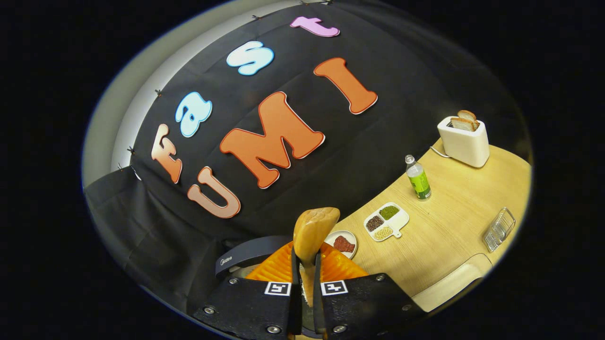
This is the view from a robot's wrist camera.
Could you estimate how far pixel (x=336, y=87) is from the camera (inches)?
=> Approx. 20.4 in.
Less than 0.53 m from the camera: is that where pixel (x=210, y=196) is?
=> No.
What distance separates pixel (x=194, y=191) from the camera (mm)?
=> Approx. 672 mm.
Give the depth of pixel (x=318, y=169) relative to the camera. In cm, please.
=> Approx. 64.8 cm.
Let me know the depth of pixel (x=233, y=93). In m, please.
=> Approx. 0.510 m.
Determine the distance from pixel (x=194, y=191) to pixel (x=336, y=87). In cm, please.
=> Approx. 92.3 cm.
